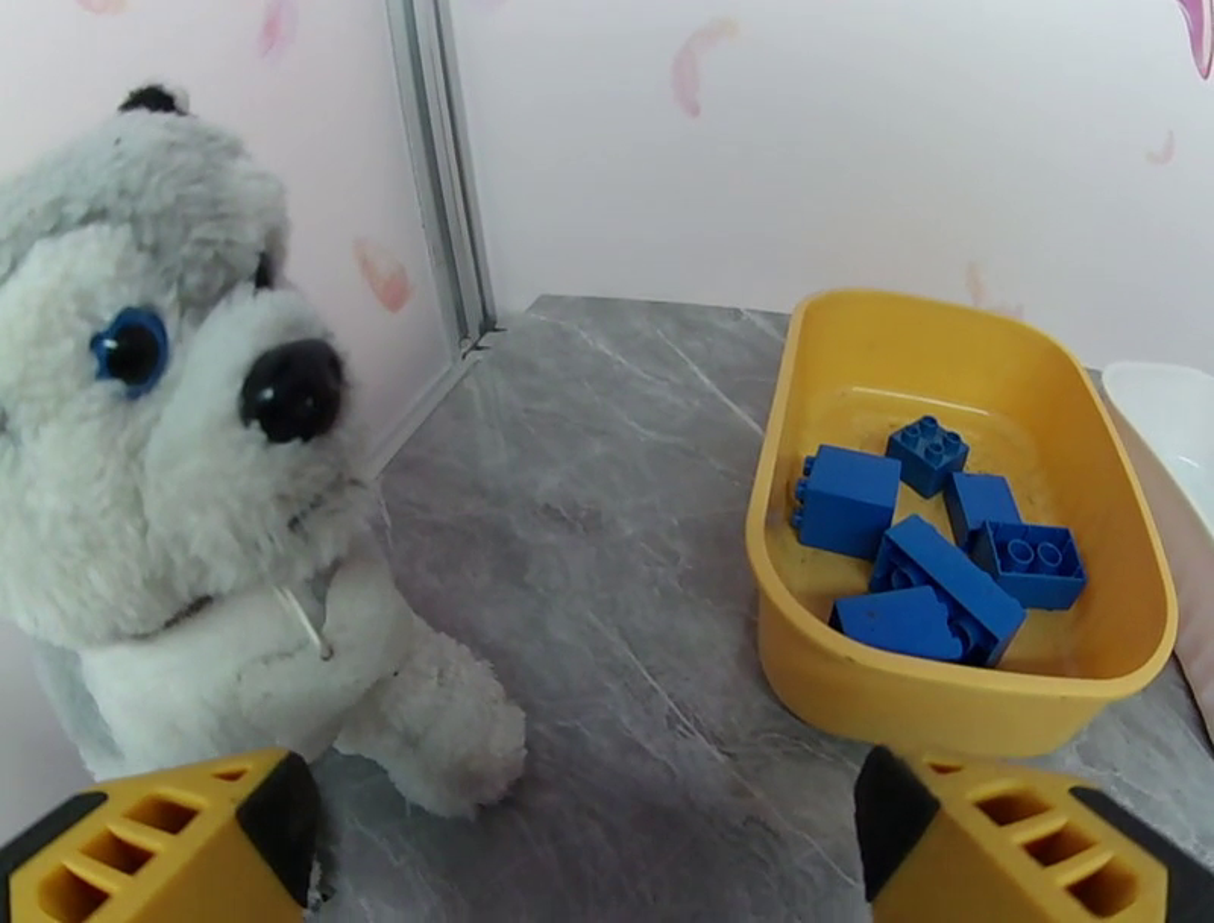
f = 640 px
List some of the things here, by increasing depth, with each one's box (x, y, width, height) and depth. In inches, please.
- gray white plush dog: [0, 85, 525, 730], 3.5 in
- blue toy brick: [830, 586, 134, 76], 7.3 in
- blue toy brick: [870, 516, 156, 149], 8.2 in
- blue toy brick: [973, 522, 114, 88], 8.3 in
- blue toy brick: [791, 445, 109, 115], 9.4 in
- blue toy brick: [944, 472, 77, 81], 9.7 in
- blue toy brick: [885, 416, 85, 82], 10.5 in
- yellow plastic bin: [747, 290, 431, 468], 13.1 in

